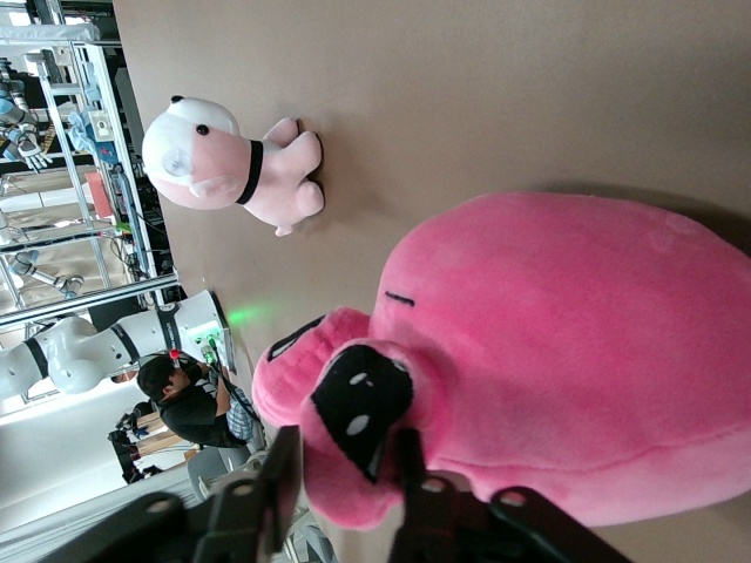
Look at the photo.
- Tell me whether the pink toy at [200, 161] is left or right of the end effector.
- I'd say left.
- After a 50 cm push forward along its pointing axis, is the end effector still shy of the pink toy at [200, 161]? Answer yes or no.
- no
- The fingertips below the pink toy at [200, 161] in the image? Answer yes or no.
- Yes.
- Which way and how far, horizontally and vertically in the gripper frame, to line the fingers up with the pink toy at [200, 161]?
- It's 15.7 cm to the left and 14.4 cm up.
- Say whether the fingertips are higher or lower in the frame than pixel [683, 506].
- In the frame, the fingertips appear higher than pixel [683, 506].
